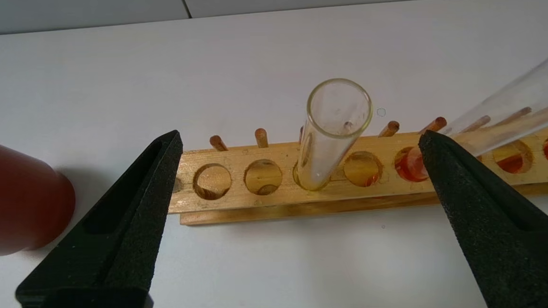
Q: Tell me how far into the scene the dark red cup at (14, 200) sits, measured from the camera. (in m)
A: 0.206 meters.
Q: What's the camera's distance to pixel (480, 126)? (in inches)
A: 4.8 inches.
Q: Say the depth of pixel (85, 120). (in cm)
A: 30.0 centimeters.
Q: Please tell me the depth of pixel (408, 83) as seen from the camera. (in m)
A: 0.296 meters.
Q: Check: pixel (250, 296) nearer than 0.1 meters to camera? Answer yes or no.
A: No.
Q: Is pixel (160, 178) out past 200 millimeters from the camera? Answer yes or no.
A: No.
